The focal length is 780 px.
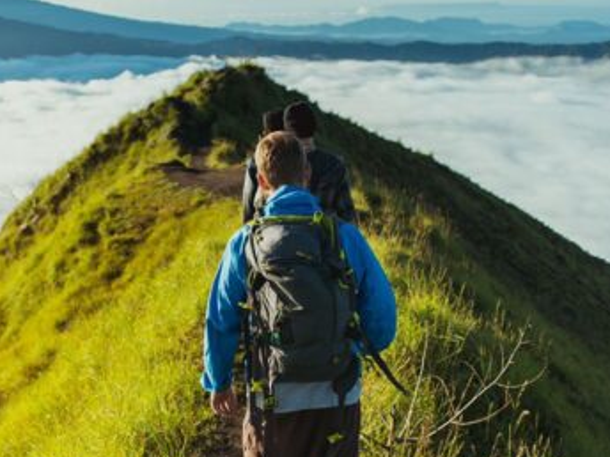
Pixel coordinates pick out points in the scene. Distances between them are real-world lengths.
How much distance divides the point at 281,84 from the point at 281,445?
123 feet

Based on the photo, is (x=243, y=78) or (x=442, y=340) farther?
(x=243, y=78)

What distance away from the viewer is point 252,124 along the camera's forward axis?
3425cm

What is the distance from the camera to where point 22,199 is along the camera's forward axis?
111 ft

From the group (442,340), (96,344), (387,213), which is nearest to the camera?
(442,340)

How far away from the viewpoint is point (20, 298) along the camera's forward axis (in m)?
22.0

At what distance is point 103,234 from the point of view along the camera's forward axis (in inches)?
865

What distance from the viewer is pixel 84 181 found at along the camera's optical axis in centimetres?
3159

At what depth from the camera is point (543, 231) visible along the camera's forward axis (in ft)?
158

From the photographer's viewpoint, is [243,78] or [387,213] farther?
[243,78]

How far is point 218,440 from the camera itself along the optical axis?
7372 millimetres

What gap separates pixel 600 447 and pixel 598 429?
2.83m

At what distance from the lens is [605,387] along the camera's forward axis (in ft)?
74.8

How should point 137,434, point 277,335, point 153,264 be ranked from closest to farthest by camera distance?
point 277,335, point 137,434, point 153,264

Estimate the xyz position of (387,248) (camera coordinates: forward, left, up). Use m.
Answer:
(14.78, -1.51, -0.40)

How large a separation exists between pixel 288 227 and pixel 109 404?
3.84 m

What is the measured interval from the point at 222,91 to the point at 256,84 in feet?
9.96

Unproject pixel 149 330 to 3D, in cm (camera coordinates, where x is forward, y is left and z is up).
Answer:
(1078, 220, -144)

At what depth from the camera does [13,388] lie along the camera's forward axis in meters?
14.7

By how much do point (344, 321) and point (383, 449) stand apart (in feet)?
8.38

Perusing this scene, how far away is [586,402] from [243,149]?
1584cm

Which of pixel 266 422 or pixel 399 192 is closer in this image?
pixel 266 422

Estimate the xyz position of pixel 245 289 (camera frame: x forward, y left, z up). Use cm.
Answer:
(529, 41, -42)
